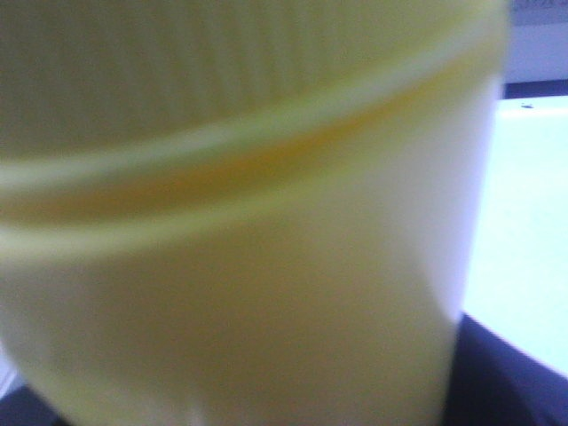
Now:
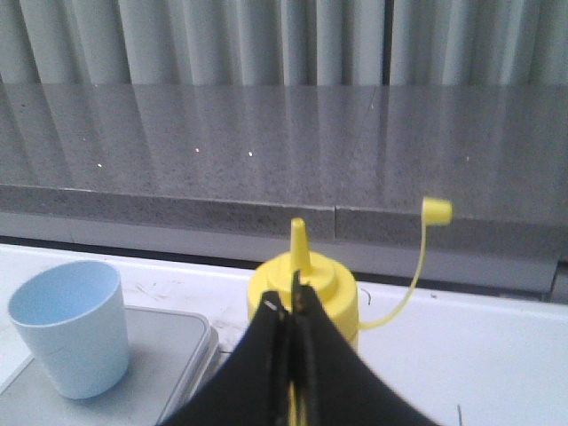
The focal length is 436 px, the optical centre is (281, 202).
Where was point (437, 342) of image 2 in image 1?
[549, 192]
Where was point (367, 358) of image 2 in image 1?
[423, 236]
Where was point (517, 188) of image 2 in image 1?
out of view
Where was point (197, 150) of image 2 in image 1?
out of view
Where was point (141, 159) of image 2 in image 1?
out of view
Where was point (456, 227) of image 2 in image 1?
out of view
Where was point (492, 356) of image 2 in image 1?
out of view
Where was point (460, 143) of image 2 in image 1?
out of view
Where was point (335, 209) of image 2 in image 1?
out of view
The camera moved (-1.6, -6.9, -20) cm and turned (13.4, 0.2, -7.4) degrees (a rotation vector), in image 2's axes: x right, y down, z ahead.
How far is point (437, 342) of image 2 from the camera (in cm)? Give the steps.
Match in image 1: (549, 192)
Lens distortion: small
Corrected for the turn = (549, 192) rotated by (-13.4, -0.2, 7.4) degrees = (548, 331)
Disparity in x = 548 − 437 = 111 px
Pixels from centre = 548 − 281 = 267 px
Depth = (focal length × move right − pixels from centre × move ahead) / disparity = (436 × (-1.6) − 267 × (-20)) / 111 = (-697.6 − (-5340)) / 111 = 4642.4 / 111 = 41.8 cm
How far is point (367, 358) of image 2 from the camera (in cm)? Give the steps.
Match in image 1: (423, 236)
Lens distortion: small
Corrected for the turn = (423, 236) rotated by (-13.4, -0.2, 7.4) degrees = (416, 361)
Disparity in x = 416 − 367 = 49 px
Pixels from centre = 416 − 281 = 135 px
Depth = (focal length × move right − pixels from centre × move ahead) / disparity = (436 × (-1.6) − 135 × (-20)) / 49 = (-697.6 − (-2700)) / 49 = 2002.4 / 49 = 40.9 cm
